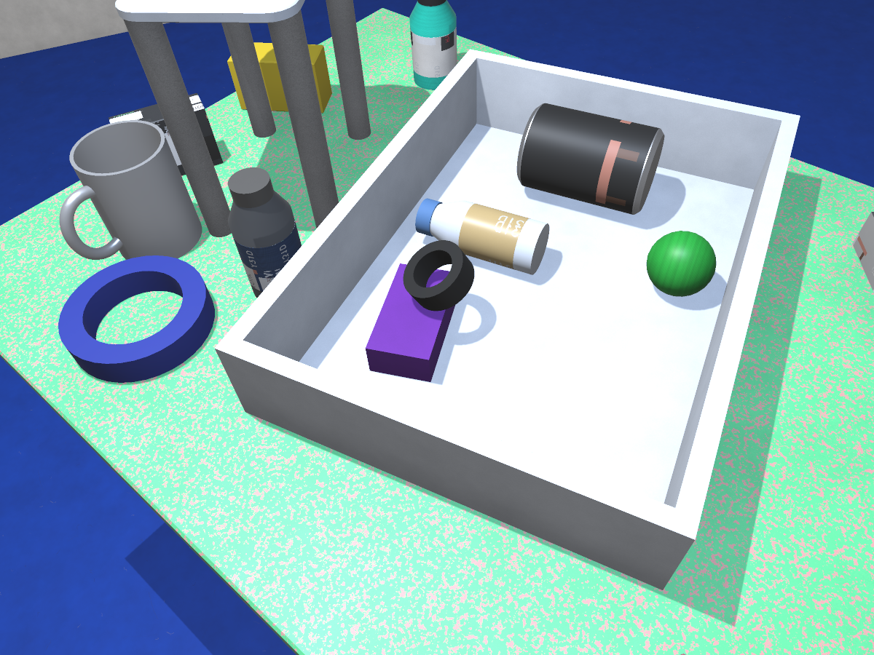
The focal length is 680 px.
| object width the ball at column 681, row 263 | 1.9 inches. |
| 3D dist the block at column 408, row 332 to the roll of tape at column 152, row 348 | 7.4 inches. |
